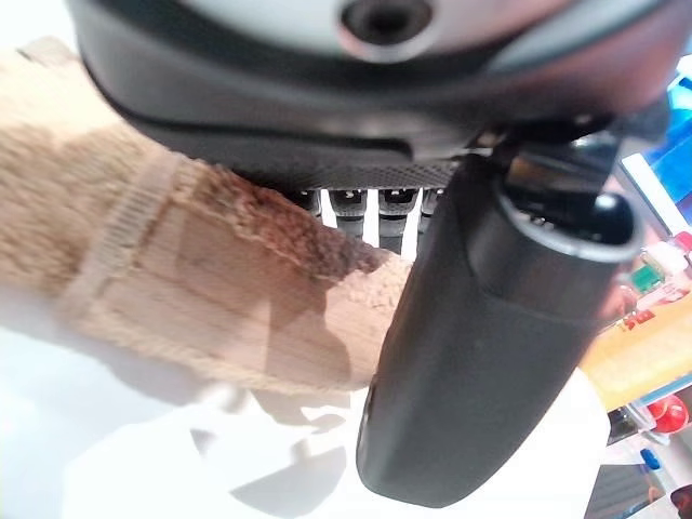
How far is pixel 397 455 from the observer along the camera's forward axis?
8.3cm

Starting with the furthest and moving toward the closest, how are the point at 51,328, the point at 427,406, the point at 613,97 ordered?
the point at 51,328 → the point at 427,406 → the point at 613,97

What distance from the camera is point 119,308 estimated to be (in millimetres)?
91

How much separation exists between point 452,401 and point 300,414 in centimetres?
9.2

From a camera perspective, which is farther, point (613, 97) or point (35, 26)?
point (35, 26)

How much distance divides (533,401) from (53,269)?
129mm

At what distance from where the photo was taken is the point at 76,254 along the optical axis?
3.65 inches

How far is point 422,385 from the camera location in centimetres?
7.0

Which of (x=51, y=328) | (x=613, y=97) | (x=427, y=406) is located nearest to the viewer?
(x=613, y=97)

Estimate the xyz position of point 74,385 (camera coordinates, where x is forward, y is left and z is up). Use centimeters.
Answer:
(10.1, 9.0, -3.4)

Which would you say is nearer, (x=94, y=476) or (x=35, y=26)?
(x=94, y=476)

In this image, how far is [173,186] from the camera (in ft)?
0.280

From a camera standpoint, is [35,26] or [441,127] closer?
[441,127]

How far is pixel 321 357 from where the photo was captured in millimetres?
111

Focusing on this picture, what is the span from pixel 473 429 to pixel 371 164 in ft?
0.200

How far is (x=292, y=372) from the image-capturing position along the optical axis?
4.29 inches

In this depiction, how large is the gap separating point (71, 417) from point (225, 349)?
4.9cm

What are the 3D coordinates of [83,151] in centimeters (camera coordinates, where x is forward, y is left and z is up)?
(9.1, 7.9, 3.5)

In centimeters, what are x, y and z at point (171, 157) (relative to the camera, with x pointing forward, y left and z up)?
(8.5, 5.0, 3.1)

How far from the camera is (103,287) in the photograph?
8.8cm

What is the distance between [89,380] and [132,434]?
2.2cm

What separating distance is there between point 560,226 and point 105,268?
0.350 feet

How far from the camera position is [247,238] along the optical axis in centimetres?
9.3
